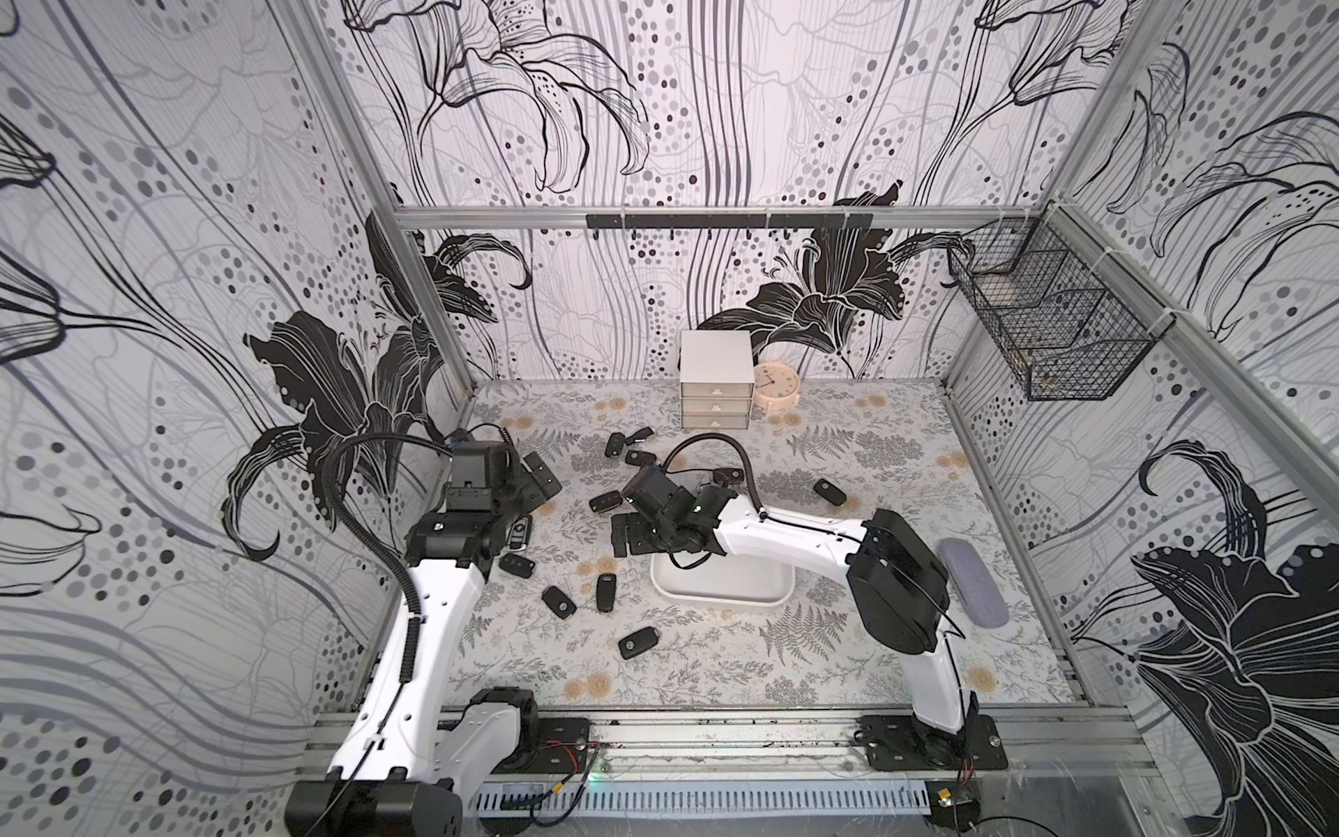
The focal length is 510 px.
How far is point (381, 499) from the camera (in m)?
0.932
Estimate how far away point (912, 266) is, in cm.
104.7
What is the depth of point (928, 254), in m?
1.023
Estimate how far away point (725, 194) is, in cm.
92.5
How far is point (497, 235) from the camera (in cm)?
97.8
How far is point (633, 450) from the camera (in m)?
1.098
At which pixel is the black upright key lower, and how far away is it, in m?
(606, 582), 0.903 m
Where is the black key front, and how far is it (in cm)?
(634, 644), 83.2 cm
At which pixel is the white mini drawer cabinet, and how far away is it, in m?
(717, 365), 1.069 m
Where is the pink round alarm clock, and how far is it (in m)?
(775, 383), 1.196 m
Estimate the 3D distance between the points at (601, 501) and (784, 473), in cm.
38.1
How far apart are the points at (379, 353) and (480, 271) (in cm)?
25.6
